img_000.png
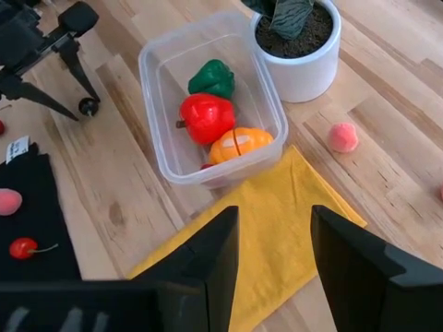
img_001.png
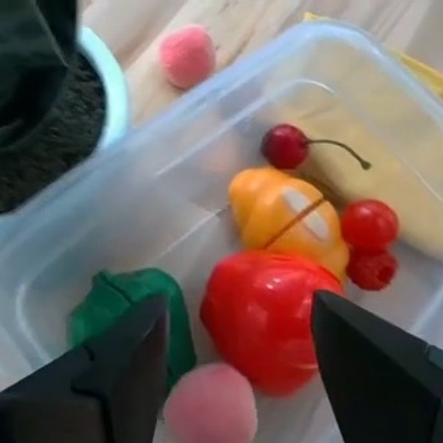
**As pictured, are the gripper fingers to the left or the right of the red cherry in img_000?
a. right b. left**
a. right

